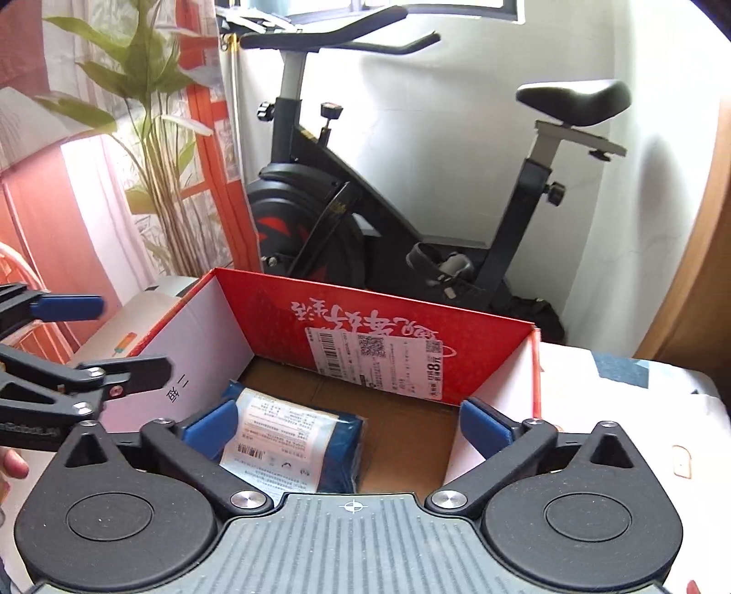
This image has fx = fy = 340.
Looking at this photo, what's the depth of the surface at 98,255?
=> 17.6 inches
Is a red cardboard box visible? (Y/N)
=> Y
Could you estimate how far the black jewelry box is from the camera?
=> black jewelry box not found
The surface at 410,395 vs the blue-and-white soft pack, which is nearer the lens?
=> the blue-and-white soft pack
